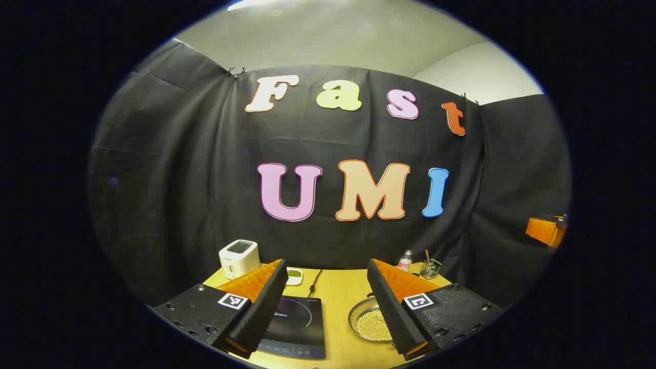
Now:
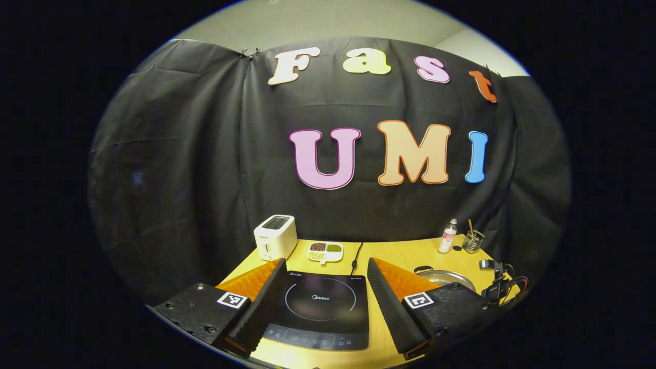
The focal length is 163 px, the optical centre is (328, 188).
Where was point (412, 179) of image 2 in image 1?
[368, 215]
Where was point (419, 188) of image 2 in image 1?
[375, 223]
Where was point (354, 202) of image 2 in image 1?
[313, 233]
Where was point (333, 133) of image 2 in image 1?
[297, 169]
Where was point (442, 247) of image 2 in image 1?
hidden
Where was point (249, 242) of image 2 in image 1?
[214, 262]
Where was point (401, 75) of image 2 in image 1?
[370, 111]
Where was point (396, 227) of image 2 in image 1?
[353, 257]
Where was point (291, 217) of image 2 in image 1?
[254, 243]
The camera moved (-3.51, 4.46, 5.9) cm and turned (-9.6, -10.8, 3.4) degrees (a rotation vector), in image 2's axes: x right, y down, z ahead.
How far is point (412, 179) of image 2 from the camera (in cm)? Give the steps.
In image 1: (368, 215)
Lens distortion: too large to triangulate
Estimated depth ≈ 63.4 cm
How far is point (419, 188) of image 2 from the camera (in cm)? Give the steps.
In image 1: (375, 223)
Lens distortion: too large to triangulate
Estimated depth ≈ 64.9 cm
